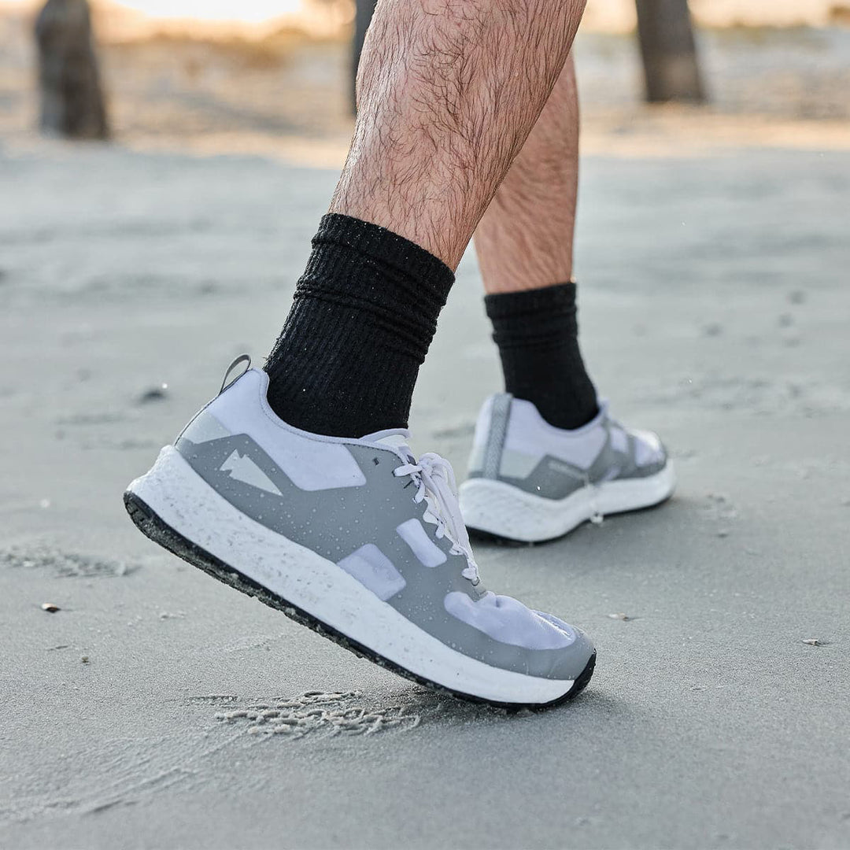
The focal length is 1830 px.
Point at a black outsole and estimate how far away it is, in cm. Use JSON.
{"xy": [297, 613], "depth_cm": 108.4}
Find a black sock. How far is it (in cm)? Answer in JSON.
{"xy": [355, 330], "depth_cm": 112.1}
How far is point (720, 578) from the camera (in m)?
1.332
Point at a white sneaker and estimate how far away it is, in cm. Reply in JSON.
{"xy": [352, 551], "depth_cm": 109.7}
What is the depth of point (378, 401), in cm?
113.0
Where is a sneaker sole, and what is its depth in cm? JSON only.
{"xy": [318, 589], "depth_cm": 108.4}
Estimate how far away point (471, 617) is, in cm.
109.9
